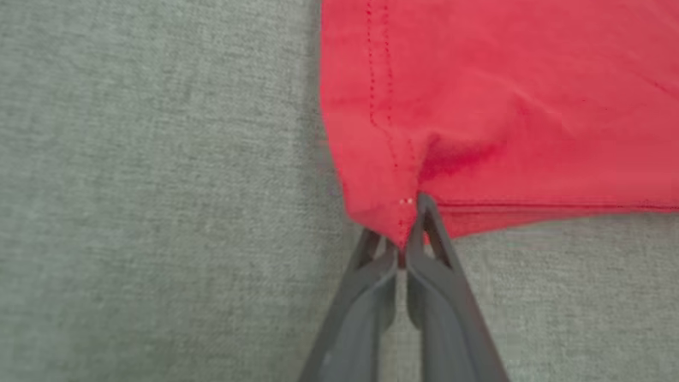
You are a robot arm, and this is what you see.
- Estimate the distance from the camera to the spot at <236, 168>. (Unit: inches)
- Roughly 4.1 in from the viewpoint.
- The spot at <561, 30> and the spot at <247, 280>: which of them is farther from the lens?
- Probably the spot at <561, 30>.
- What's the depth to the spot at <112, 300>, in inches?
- Depth: 3.7 in.
